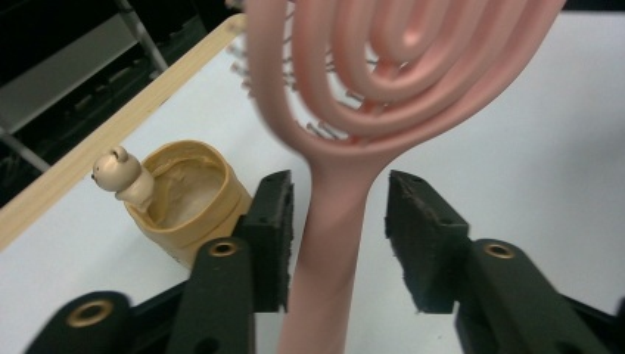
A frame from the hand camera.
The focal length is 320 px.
- the camera and the spot at <338, 182> more than 7 in apart?
- No.
- Find the depth of the pink handle at <329, 244>.
- About 4.1 in.
- Estimate depth: the spot at <301, 37>.
- About 3.0 in.
- how far the spot at <550, 161> from the pink handle at <329, 244>
- About 9.3 in.
- Tell me the distance from the viewpoint to the spot at <550, 161>.
- About 9.8 in.
- does the spot at <47, 183> exceed 6.4 in in distance from the camera
- Yes.
